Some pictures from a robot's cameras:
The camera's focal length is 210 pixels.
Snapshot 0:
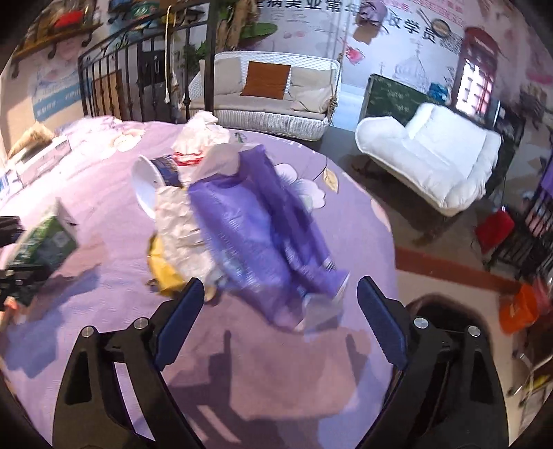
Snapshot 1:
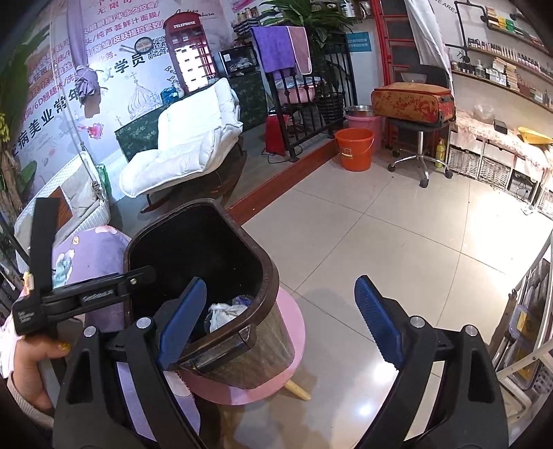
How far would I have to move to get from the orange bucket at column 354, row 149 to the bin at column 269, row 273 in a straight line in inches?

52.9 in

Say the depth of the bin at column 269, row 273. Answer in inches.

8.9 in

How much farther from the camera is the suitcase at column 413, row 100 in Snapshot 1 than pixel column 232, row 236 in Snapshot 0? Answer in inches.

27.6 in

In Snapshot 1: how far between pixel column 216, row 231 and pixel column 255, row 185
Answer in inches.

38.4 in

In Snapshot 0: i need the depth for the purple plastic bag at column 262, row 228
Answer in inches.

6.9 in

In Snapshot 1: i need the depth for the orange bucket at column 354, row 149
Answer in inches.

52.4 in

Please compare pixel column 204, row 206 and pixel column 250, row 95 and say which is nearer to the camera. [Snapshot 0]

Pixel column 204, row 206

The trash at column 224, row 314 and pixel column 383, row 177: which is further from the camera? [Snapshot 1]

Pixel column 383, row 177

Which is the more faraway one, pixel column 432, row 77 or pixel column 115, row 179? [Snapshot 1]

Pixel column 115, row 179

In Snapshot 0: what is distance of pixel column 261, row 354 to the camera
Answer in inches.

5.8 in

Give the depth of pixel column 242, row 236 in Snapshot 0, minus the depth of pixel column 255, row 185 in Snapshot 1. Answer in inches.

-46.1 in

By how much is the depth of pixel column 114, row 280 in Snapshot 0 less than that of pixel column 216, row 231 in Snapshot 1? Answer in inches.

9.1 in

